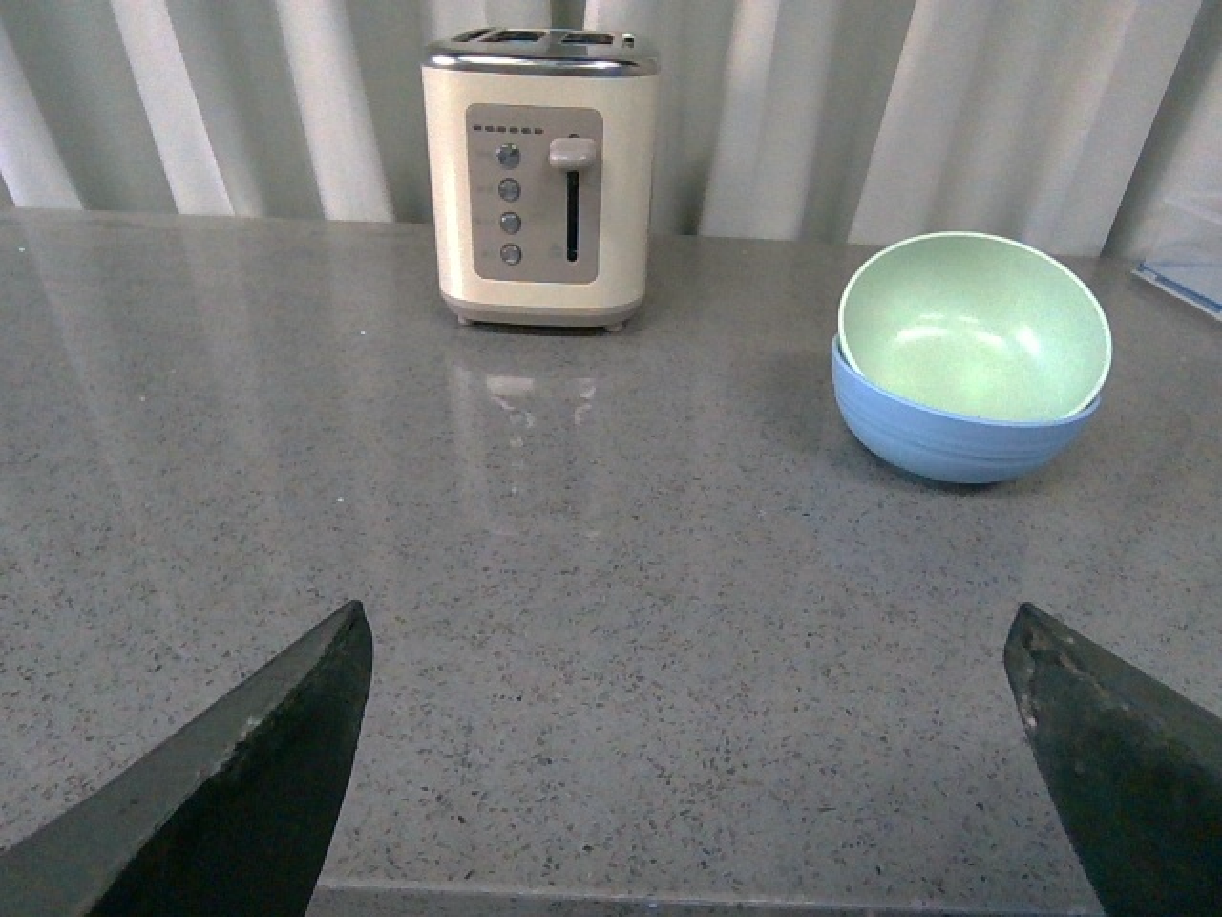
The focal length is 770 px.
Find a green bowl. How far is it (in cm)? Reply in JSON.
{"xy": [965, 323], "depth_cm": 43.4}
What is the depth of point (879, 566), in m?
0.34
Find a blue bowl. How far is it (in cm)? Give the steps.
Position in the image: (936, 444)
Edge pixels: (837, 397), (1062, 450)
Apparent span = √((1062 - 837)² + (450 - 397)²) = 231 px
Physical span ≈ 11.0 cm
Depth = focal length · physical span / apparent span = 770 · 11.0 / 231 = 36.7 cm
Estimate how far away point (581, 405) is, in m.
0.47
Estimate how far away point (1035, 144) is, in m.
0.74
